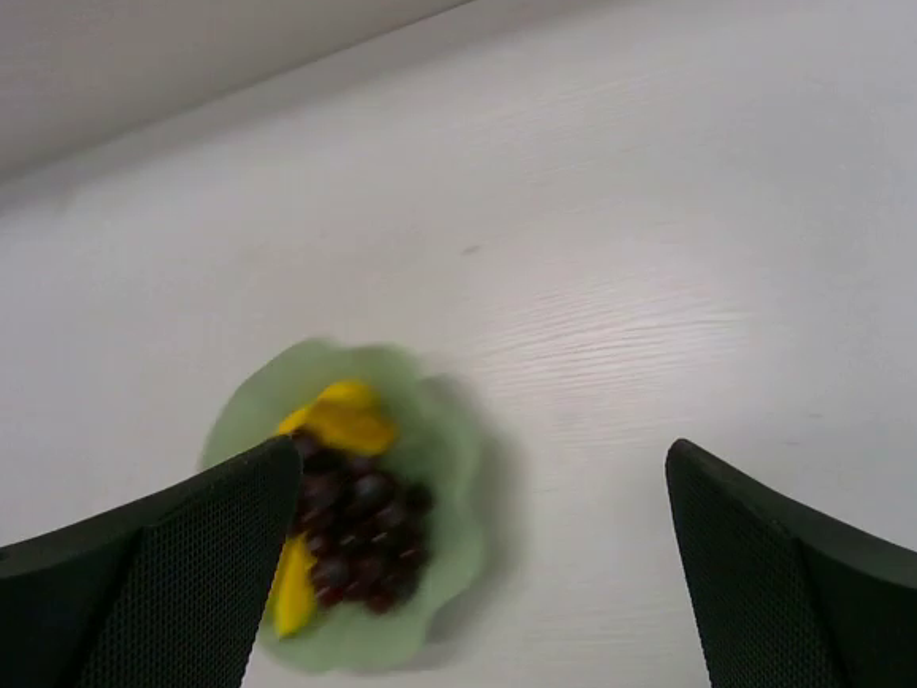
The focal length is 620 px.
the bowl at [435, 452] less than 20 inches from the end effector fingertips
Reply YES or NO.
YES

